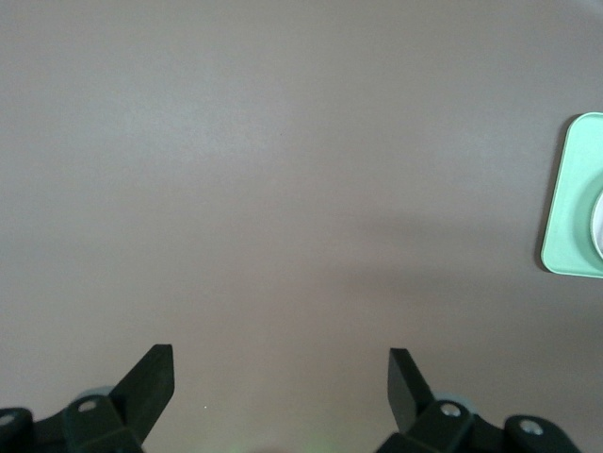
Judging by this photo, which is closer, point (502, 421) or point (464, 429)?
point (464, 429)

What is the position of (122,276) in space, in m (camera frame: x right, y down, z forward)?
(-0.318, 0.081, 0.633)

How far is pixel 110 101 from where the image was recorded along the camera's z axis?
595 mm

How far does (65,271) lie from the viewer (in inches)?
24.91

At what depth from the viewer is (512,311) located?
63.6 cm

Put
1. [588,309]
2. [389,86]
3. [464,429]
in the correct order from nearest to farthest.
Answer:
[464,429] → [389,86] → [588,309]

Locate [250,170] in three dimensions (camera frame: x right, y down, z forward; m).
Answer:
(-0.090, -0.100, 0.608)

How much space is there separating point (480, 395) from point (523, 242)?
0.943 ft

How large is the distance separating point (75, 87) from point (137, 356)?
1.541 feet

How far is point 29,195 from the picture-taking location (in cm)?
61.6

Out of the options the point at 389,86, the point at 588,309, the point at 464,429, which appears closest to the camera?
the point at 464,429

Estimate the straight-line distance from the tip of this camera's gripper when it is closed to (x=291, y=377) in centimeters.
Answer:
53.0

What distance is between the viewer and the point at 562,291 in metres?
0.63

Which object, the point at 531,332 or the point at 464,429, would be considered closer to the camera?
the point at 464,429

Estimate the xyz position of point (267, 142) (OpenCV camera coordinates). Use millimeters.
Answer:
(-62, -146, 602)

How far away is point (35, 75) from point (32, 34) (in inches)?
2.42

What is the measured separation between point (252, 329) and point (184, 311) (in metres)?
0.12

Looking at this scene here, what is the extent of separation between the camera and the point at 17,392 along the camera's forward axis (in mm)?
663

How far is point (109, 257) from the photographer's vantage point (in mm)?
629

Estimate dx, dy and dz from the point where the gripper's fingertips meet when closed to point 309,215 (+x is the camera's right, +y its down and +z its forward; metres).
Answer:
(0.019, -0.087, 0.453)

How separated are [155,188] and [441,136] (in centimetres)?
48.3

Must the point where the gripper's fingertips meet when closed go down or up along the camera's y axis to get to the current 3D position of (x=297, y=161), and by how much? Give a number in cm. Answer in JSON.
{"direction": "up", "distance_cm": 17.6}

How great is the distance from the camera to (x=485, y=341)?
2.108 feet

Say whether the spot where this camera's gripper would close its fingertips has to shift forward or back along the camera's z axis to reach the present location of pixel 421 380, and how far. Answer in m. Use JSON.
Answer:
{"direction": "back", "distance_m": 0.041}

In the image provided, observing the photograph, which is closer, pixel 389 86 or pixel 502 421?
pixel 389 86

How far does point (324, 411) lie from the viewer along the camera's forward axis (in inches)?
26.09

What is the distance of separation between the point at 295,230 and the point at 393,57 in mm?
322
